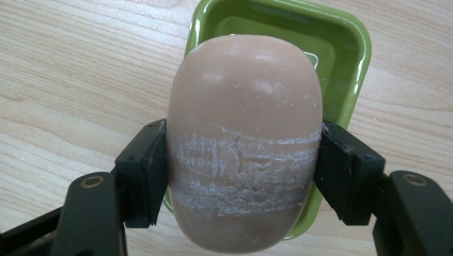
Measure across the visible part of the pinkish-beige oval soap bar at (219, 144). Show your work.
True span ~ 5.1 cm
Edges: (167, 144), (317, 144)
Span in pixels = 317 - 167 = 150 px
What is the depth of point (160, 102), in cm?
16.0
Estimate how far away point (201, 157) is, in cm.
7.1
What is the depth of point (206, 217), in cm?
7.8
